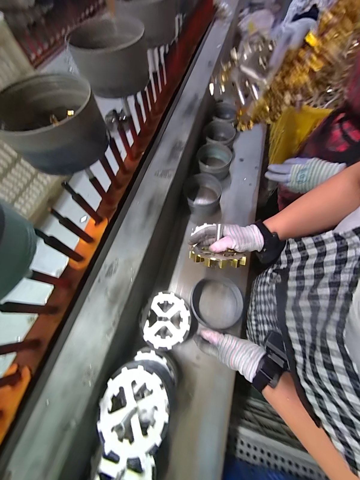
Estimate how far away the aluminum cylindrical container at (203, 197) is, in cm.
67.1
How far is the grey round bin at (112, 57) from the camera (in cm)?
33.3
